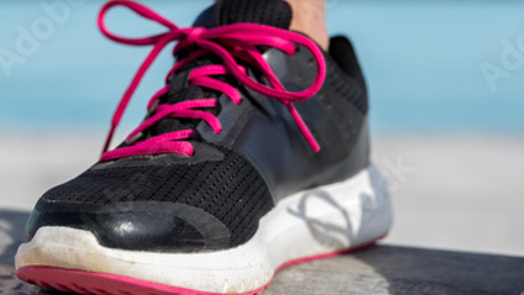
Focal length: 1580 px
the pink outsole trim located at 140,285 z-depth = 0.566 m.
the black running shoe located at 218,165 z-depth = 0.603 m.
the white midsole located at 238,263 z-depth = 0.586 m.
